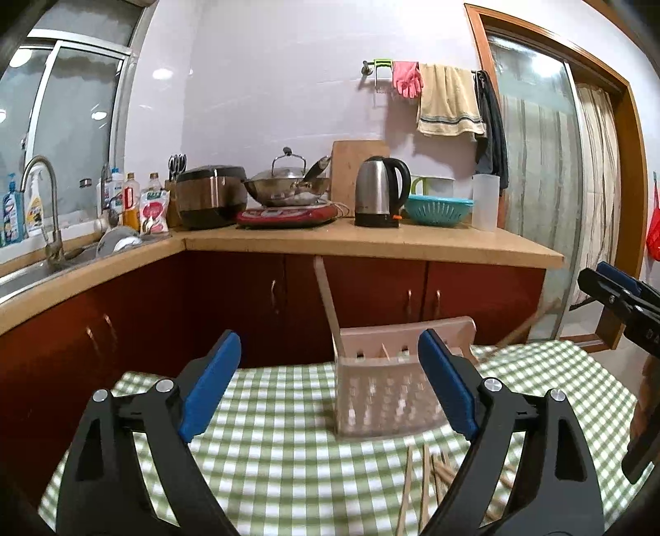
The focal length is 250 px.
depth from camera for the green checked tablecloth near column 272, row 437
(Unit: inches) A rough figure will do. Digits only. 11
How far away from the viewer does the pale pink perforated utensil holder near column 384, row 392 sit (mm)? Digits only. 245
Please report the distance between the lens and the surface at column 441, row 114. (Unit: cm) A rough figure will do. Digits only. 86
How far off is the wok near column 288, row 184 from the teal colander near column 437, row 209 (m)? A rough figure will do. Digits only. 0.50
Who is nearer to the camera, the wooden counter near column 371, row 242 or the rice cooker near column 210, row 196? wooden counter
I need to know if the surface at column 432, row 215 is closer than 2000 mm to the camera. Yes
